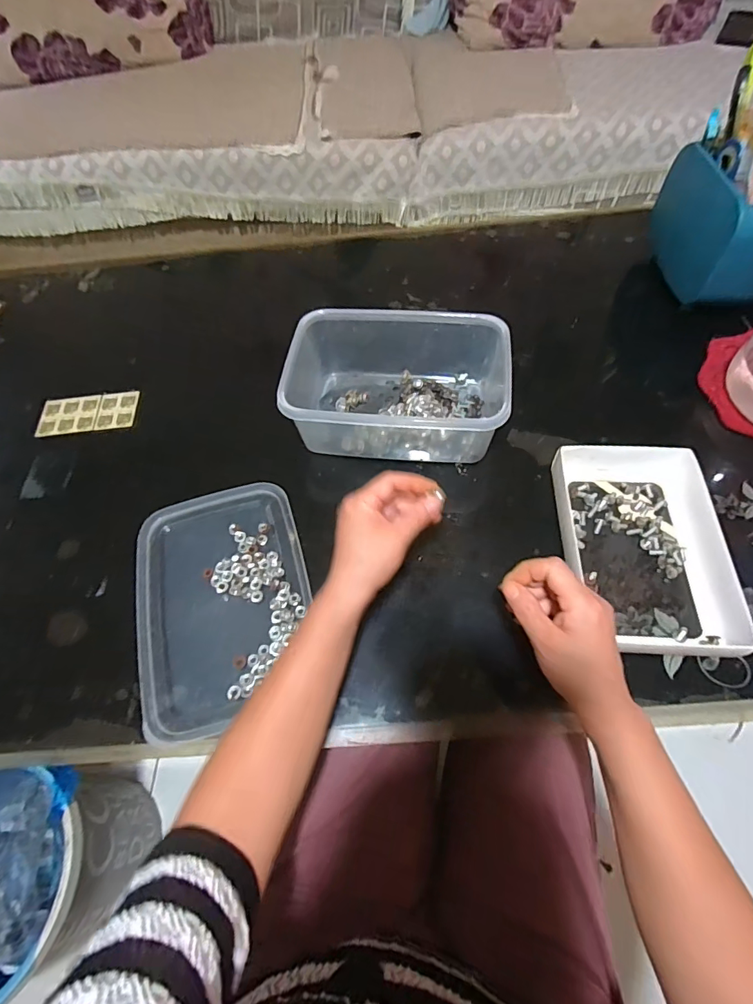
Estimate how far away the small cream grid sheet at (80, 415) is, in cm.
61.9
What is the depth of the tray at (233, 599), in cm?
46.6
